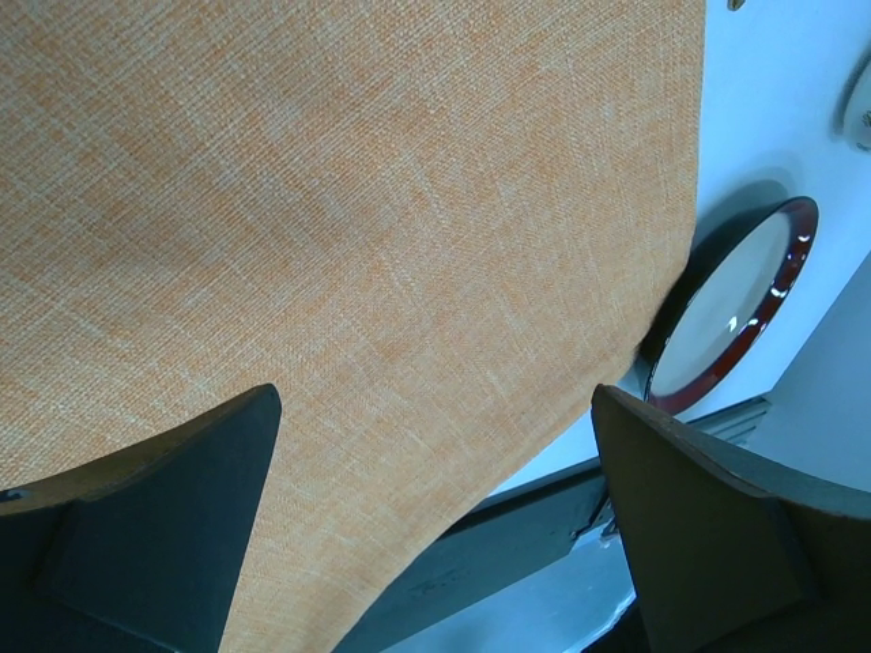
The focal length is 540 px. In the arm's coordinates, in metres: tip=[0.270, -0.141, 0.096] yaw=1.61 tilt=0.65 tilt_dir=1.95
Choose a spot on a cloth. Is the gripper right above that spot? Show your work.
Cloth: at (413, 214)
Where the gripper would land: (313, 275)
Gap right in the image ≈ 0.043 m
Gap up in the image ≈ 0.013 m
Image right, in the arm's axes = (cos(yaw), sin(yaw)) = (cos(1.61), sin(1.61)) = (-0.039, 0.999)
Image up, in the arm's axes = (-sin(yaw), cos(yaw)) = (-0.999, -0.039)
Move = gap right × image right + gap up × image up = 0.043 × (-0.039, 0.999) + 0.013 × (-0.999, -0.039) = (-0.015, 0.042) m
Target = tip + move = (0.270, -0.141) + (-0.015, 0.042) = (0.255, -0.099) m
Distance to move = √((-0.015)² + 0.042²) = 0.045 m
Lined up (within 0.02 m)? 0.045 ≥ 0.02, so no
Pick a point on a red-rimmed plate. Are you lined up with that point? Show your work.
Red-rimmed plate: at (739, 275)
Where the gripper would land: (313, 275)
Gap right in the image ≈ 0.340 m
Gap up in the image ≈ -0.121 m
Image right, in the arm's axes = (cos(yaw), sin(yaw)) = (cos(1.61), sin(1.61)) = (-0.039, 0.999)
Image up, in the arm's axes = (-sin(yaw), cos(yaw)) = (-0.999, -0.039)
Move = gap right × image right + gap up × image up = 0.340 × (-0.039, 0.999) + (-0.121) × (-0.999, -0.039) = (0.108, 0.344) m
Target = tip + move = (0.270, -0.141) + (0.108, 0.344) = (0.378, 0.203) m
Distance to move = √(0.108² + 0.344²) = 0.361 m
Lined up (within 0.02 m)? 0.361 ≥ 0.02, so no
